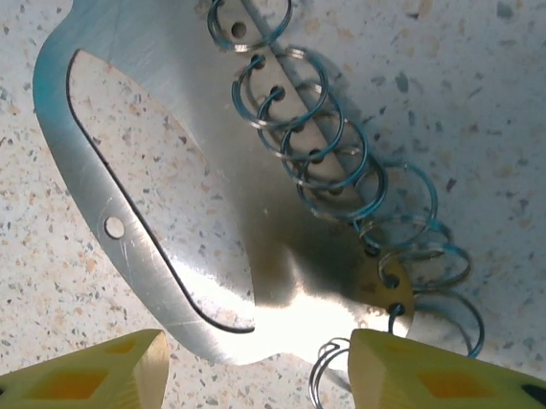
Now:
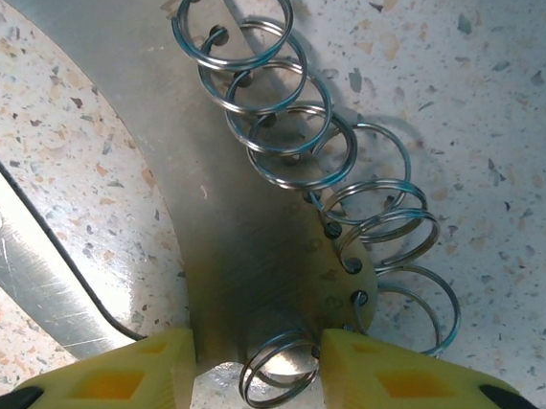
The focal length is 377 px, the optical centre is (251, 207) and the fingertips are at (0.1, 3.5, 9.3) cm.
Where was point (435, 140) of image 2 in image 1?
[489, 122]
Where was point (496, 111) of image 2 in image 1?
out of view
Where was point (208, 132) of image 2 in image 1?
[270, 166]
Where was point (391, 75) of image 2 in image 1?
[435, 71]
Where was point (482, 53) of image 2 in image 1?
[528, 32]
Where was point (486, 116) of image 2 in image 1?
[542, 90]
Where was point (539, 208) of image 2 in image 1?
out of view
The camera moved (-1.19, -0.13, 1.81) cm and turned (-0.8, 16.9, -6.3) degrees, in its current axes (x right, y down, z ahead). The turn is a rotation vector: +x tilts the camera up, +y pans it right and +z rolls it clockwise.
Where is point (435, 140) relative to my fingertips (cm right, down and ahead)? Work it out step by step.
Same point in image 1: (489, 122)
Lens distortion: small
Without the rotation = (489, 122) rotated by (0.8, -16.9, 6.3) degrees = (362, 145)
Shift in x = 362 - 435 = -73 px
Pixels from centre = 362 - 251 = 111 px
Depth = (focal length * move right - pixels from centre * move ahead) / shift = (377 * (-1.19) - 111 * 1.81) / (-73) = (-448.63 - 200.91) / (-73) = -649.54 / (-73) = 8.9 cm
Right of the camera = (x - centre x) * depth / focal length = (435 - 251) * 8.9 / 377 = 4.3 cm
Down from the camera = (y - centre y) * depth / focal length = (140 - 207) * 8.9 / 377 = -1.6 cm
Offset = (right, down, depth) - fingertips = (4.3, -1.6, 8.9) - (0.1, 3.5, 9.3) = (4.2, -5.1, -0.4) cm
If I closed now, would that point be between the fingertips? no
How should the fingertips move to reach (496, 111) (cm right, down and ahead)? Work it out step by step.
Same point in image 1: out of view, so can't triangulate
Estimated depth ~ 8.5 cm
Right of the camera = (x - centre x) * depth / focal length = (496 - 251) * 8.5 / 377 = 5.5 cm
Down from the camera = (y - centre y) * depth / focal length = (111 - 207) * 8.5 / 377 = -2.2 cm
Offset = (right, down, depth) - fingertips = (5.5, -2.2, 8.5) - (0.1, 3.5, 9.3) = (5.4, -5.7, -0.8) cm
If I closed now, would that point be between the fingertips? no
